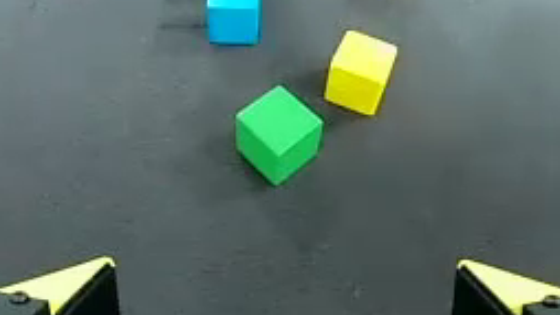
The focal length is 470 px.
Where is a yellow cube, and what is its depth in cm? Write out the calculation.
Position in the image: (362, 64)
Opposite edges: (347, 106), (371, 37)
Apparent size = sqrt((371 - 347)^2 + (106 - 37)^2) = 73 px
Real size: about 4.0 cm
Depth = focal length * real size / apparent size = 470 * 4.0 / 73 = 25.8 cm
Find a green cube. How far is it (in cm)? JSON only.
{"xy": [278, 131], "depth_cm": 21.7}
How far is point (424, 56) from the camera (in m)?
0.29
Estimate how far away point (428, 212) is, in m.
0.23
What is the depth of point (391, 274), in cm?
20.4
